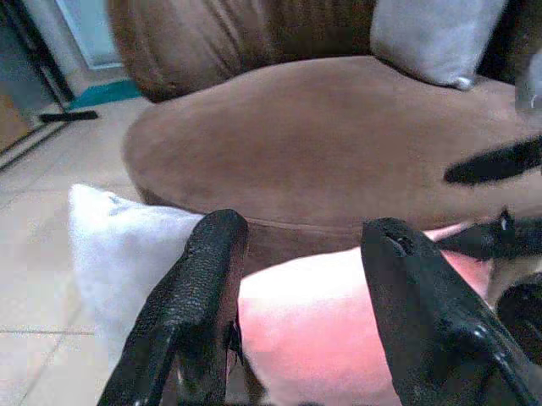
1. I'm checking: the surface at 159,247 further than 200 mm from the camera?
Yes.
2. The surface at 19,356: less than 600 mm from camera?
No.
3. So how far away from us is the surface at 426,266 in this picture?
Approx. 69 mm.
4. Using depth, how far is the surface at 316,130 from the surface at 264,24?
Approx. 429 mm.
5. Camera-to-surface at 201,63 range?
Approx. 709 mm.
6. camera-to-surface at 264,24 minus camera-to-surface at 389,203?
Approx. 381 mm.
